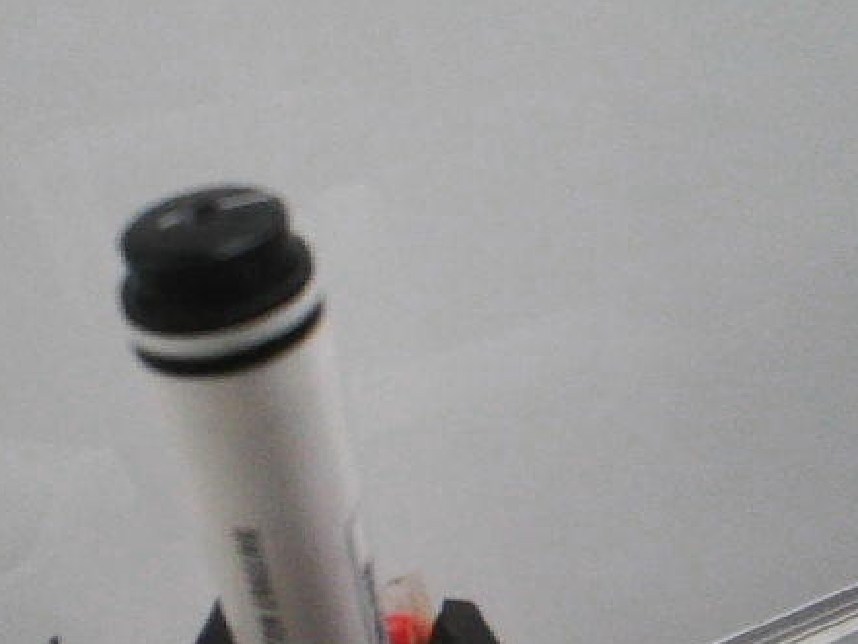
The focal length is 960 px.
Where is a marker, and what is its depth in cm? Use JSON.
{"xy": [224, 308], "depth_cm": 6.9}
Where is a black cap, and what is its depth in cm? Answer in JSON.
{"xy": [216, 259], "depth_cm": 6.8}
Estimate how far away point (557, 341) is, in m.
0.185
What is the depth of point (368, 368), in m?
0.170
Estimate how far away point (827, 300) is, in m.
0.210
